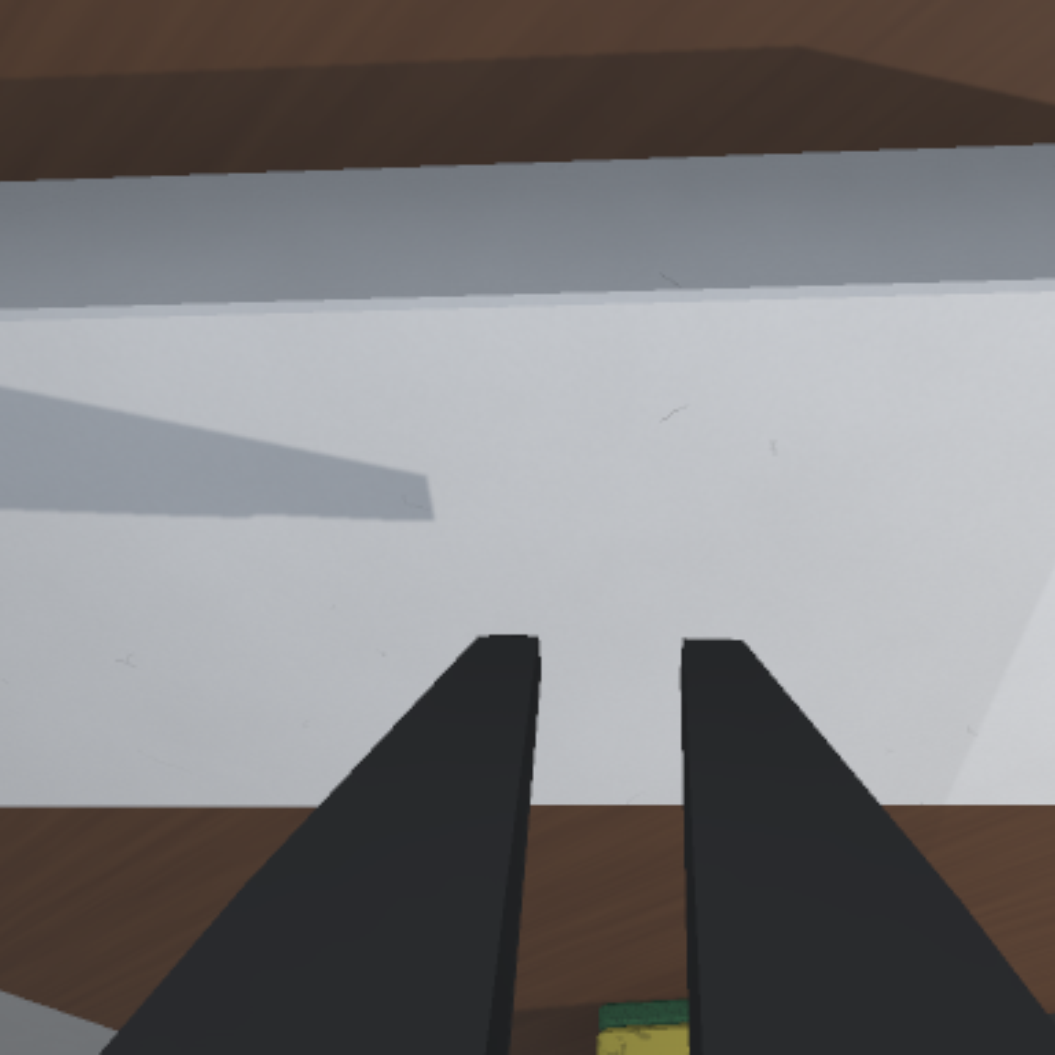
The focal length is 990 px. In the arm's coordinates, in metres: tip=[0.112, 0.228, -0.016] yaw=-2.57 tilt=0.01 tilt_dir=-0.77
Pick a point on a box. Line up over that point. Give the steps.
Box: pixel (572, 460)
Spot straight below the gripper: (615, 527)
Offset right in the image ≈ -0.004 m
Offset up in the image ≈ 0.009 m
Image right, in the arm's axes = (cos(yaw), sin(yaw)) = (cos(-2.57), sin(-2.57)) = (-0.841, -0.541)
Image up, in the arm's axes = (-sin(yaw), cos(yaw)) = (0.541, -0.841)
Move = offset right × image right + offset up × image up = -0.004 × (-0.841, -0.541) + 0.009 × (0.541, -0.841) = (0.008, -0.005) m
Target = tip + move = (0.112, 0.228) + (0.008, -0.005) = (0.120, 0.223) m
Distance to move = √(0.008² + (-0.005)²) = 0.009 m
Lined up to begin with (within 0.02 m)? 0.009 < 0.02, so yes
